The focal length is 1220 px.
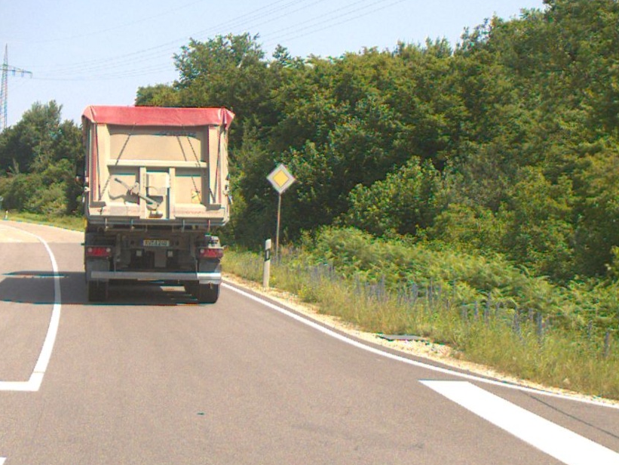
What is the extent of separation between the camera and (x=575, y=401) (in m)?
11.5

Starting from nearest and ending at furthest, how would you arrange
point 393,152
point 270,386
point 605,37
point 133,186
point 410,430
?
point 410,430 → point 270,386 → point 133,186 → point 605,37 → point 393,152

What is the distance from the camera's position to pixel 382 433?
30.6 feet

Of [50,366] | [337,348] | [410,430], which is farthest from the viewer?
[337,348]

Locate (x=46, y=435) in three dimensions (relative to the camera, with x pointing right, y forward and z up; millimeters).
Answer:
(-1902, 8699, -1406)

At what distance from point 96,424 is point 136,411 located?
0.60m

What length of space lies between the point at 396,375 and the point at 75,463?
5588mm

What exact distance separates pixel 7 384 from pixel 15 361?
1.84 m

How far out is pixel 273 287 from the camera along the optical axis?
28.5 metres

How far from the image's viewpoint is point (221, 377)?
12.3 m

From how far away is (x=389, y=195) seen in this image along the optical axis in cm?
4145

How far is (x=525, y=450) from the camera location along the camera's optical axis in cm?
873

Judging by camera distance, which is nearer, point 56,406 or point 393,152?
point 56,406

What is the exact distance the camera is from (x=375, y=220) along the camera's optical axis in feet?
131

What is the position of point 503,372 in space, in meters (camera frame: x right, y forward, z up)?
(2.14, 13.88, -1.48)

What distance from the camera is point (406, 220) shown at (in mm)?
40238

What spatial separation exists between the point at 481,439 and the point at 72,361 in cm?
558

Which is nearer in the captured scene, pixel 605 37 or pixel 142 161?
pixel 142 161

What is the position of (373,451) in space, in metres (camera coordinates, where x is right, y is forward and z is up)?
(0.44, 8.58, -1.45)

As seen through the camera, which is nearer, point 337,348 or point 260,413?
point 260,413

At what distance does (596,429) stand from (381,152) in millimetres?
41454

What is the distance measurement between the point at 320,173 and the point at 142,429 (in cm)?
4274

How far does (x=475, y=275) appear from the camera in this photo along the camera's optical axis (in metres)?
23.2
